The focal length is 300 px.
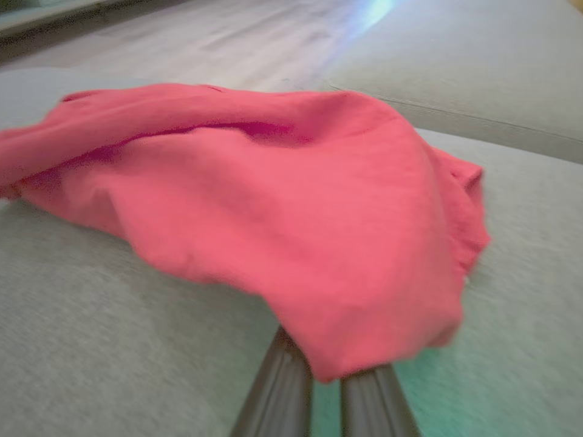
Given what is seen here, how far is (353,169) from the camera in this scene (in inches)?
5.00

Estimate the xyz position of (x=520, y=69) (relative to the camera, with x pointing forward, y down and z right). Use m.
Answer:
(0.411, -0.219, 0.332)

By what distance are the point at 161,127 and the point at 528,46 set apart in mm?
612

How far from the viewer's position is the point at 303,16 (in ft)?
6.947

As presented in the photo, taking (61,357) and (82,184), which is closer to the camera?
(61,357)

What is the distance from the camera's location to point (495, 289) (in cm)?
13.7

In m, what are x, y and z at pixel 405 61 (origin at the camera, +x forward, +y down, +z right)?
(0.449, -0.236, 0.171)

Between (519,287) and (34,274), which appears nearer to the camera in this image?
(519,287)

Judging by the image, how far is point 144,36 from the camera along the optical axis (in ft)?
6.038

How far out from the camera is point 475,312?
12.9cm

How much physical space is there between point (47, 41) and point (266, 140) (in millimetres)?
2364

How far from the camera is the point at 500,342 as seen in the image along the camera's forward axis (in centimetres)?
11.8

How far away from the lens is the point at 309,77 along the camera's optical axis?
1343mm

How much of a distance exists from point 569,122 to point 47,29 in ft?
8.743

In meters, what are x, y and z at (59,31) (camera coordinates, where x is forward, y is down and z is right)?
(1.957, -1.119, -1.386)

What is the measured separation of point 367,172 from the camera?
124 mm

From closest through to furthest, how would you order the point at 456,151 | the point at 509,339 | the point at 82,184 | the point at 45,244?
1. the point at 509,339
2. the point at 82,184
3. the point at 45,244
4. the point at 456,151

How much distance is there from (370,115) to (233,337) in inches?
4.88

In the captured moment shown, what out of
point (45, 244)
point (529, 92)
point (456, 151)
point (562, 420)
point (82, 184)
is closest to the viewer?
point (562, 420)

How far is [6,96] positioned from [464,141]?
0.495 m

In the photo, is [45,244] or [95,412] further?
[45,244]

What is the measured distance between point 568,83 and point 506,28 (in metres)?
0.242

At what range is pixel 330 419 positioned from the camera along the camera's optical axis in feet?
0.338
